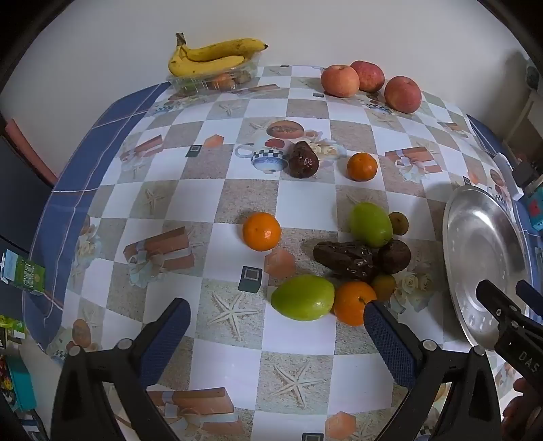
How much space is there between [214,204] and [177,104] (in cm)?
29.2

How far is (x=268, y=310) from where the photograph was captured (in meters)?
0.184

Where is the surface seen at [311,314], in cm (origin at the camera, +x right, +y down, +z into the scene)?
(2.9, 6.0, 15.5)

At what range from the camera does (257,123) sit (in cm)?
27.9

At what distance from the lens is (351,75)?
0.264 m

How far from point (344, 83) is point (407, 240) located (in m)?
0.282

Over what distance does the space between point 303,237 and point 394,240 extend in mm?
91

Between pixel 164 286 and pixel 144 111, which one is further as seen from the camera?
pixel 144 111

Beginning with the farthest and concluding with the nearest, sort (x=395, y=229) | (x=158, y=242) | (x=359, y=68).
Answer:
1. (x=359, y=68)
2. (x=158, y=242)
3. (x=395, y=229)

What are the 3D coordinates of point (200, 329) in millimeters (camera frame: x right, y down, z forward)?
(-72, 88, 179)

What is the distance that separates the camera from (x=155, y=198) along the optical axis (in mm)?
240

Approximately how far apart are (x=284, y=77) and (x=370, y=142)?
25.9 centimetres

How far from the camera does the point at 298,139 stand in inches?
10.39

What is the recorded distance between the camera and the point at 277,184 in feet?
0.777

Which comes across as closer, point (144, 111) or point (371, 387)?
point (371, 387)

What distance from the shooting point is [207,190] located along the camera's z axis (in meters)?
0.239

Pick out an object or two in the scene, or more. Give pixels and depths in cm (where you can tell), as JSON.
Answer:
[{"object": "bananas", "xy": [210, 56]}, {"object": "worktop", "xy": [217, 200], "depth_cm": 23.2}]

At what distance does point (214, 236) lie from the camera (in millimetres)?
215
